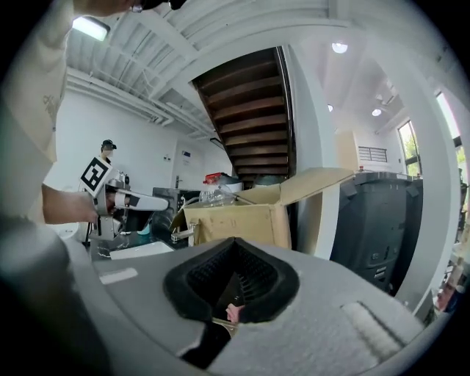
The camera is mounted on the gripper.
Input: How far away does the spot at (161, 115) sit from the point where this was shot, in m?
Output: around 1.762 meters
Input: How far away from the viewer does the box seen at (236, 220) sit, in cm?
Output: around 42.1 centimeters
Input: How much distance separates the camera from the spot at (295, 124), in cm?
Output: around 161.1 centimeters
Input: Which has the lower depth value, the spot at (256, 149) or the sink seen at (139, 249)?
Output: the sink seen at (139, 249)
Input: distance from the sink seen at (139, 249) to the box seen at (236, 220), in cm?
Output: around 51.2 centimeters
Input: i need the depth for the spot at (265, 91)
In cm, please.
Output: around 115.8 centimeters
